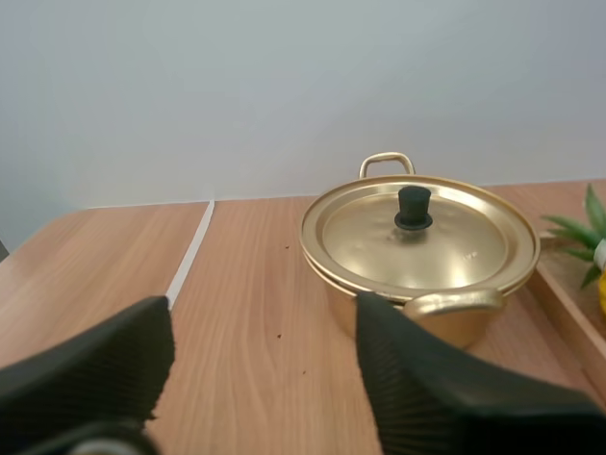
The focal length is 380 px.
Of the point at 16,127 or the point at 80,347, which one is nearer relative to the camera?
the point at 80,347

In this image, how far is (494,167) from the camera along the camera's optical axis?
0.468 metres

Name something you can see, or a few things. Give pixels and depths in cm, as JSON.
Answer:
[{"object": "lidded pot", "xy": [416, 239], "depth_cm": 26.2}]

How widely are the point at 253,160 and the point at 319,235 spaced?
0.223 metres

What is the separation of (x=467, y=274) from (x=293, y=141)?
288 mm

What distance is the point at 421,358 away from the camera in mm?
76

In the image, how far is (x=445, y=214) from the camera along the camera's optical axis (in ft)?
0.945

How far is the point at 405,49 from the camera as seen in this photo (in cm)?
39.9

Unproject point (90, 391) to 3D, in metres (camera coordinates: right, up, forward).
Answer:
(-0.048, -0.037, 0.084)

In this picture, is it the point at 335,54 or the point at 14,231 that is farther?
the point at 14,231

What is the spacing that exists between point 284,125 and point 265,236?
0.136 metres

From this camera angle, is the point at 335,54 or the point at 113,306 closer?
the point at 113,306

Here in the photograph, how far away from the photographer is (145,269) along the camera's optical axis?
1.255ft

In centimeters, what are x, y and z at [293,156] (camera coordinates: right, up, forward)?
(-1.1, 8.9, 47.0)

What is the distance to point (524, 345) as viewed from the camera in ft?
0.876

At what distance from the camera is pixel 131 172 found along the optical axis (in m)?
0.489

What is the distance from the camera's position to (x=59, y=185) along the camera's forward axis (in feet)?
1.639

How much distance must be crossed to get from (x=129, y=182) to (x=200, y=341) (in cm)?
29.2
